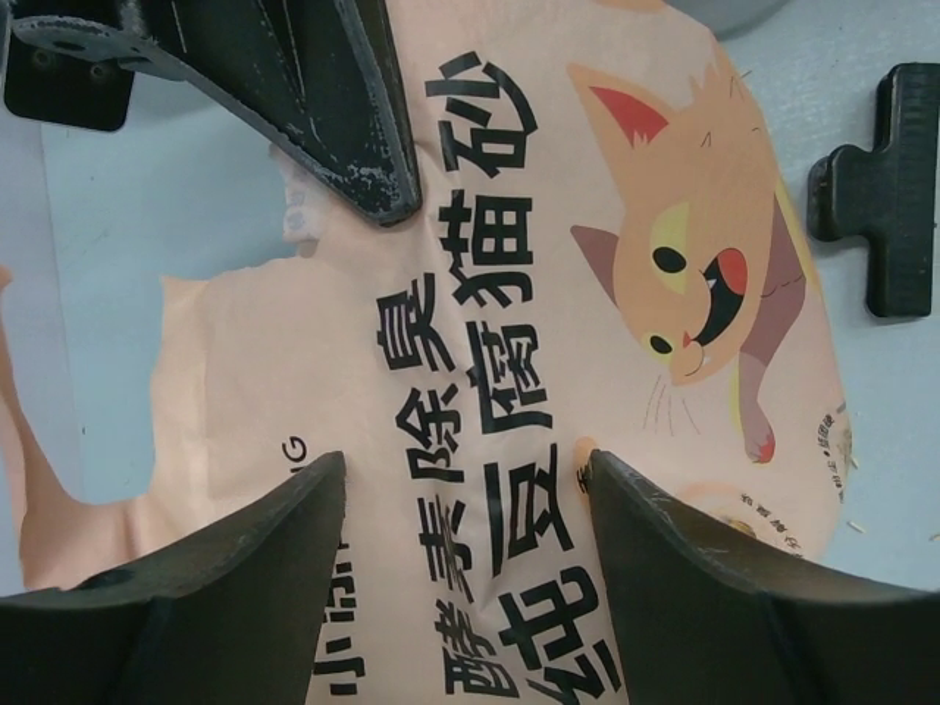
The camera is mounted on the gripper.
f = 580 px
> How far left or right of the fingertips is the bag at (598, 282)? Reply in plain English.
I'd say 0.034 m to the right.
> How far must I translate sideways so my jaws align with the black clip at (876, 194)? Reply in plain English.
Maybe 0.164 m to the right.
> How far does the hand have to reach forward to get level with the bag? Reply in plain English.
Approx. 0.027 m.
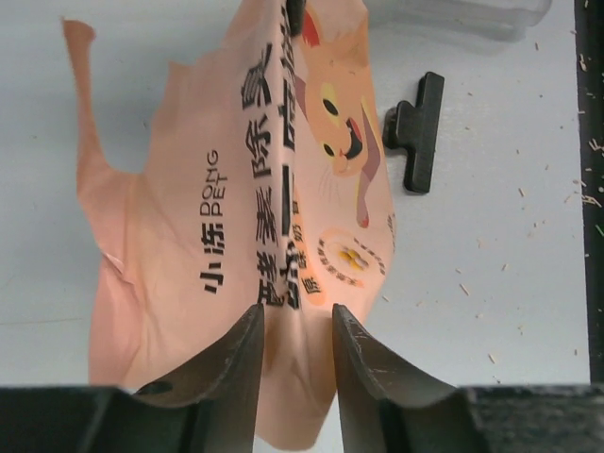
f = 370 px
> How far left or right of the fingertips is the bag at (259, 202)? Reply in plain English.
I'd say 0.016 m to the left.
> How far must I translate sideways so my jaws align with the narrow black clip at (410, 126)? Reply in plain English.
Maybe 0.088 m to the right.
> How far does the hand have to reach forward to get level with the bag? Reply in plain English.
Approx. 0.019 m.
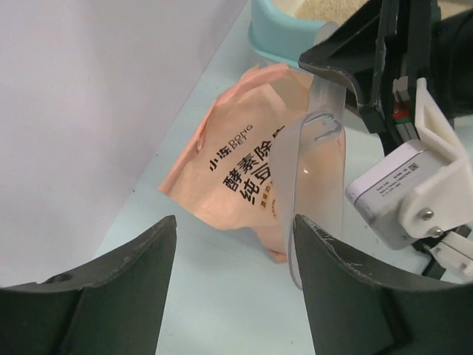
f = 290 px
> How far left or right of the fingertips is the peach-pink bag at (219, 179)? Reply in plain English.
I'd say 0.021 m to the left.
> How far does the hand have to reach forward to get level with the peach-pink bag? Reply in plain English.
Approx. 0.135 m.
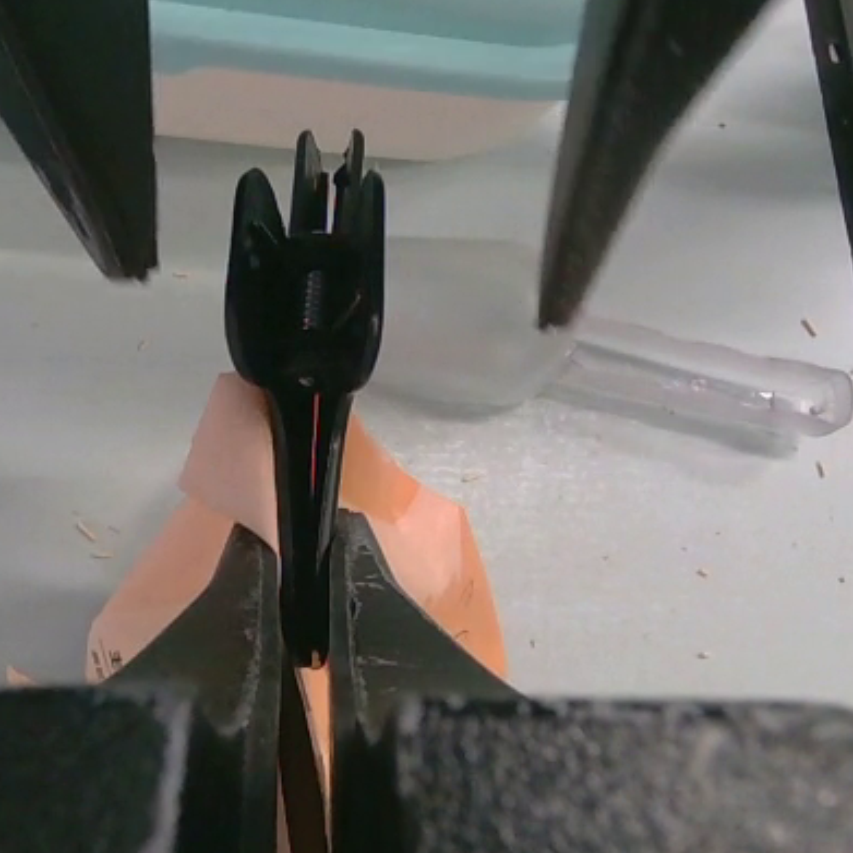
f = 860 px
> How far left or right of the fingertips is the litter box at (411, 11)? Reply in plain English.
I'd say 0.029 m to the right.
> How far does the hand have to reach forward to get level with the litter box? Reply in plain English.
Approx. 0.165 m.
